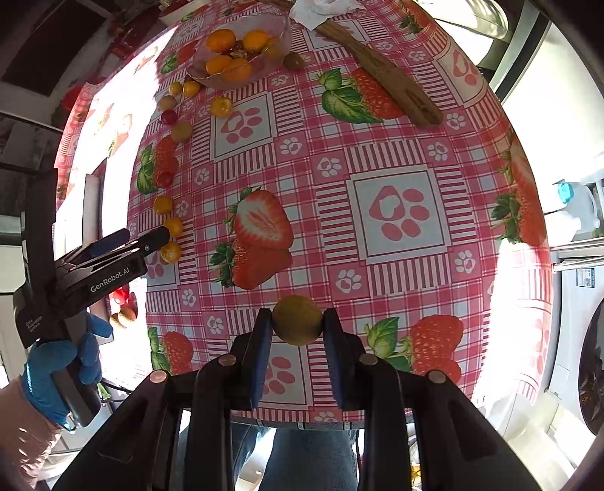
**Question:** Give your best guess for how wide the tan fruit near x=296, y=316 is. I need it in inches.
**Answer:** 1.0 in

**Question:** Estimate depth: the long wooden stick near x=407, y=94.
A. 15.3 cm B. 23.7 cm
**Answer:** A

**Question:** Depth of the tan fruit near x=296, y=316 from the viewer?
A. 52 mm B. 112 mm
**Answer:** B

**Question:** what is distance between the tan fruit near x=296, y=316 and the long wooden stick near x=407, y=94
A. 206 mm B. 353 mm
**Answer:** A

